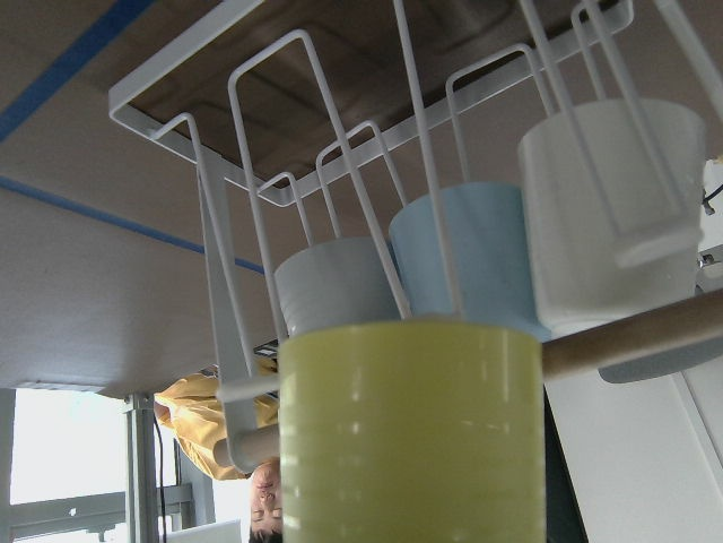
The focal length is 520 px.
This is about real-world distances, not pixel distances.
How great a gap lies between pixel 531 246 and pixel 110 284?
1.169 ft

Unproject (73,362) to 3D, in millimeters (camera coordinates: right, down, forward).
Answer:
(-329, 106, 594)

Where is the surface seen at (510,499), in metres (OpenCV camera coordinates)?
(0.030, 0.047, 0.107)

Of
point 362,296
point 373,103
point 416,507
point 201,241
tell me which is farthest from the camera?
point 201,241

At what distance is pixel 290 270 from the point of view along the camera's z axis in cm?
27.4

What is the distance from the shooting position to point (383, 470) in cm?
10.2

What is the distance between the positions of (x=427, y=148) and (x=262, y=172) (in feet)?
0.584

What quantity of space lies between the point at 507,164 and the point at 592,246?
0.685ft

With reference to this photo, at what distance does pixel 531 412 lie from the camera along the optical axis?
11.7 centimetres

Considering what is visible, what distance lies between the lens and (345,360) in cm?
10.9

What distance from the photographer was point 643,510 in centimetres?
203.5

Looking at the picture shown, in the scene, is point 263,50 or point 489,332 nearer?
point 489,332

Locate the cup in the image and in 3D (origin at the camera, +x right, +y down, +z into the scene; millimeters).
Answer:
(412, 442), at (10, 34, 102)

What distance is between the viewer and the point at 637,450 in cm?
209.1

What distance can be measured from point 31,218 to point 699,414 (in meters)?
2.315

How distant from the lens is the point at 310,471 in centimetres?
11.1

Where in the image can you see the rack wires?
(240, 126)

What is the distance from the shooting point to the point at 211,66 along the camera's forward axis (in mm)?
249

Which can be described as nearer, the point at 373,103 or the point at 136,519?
the point at 373,103
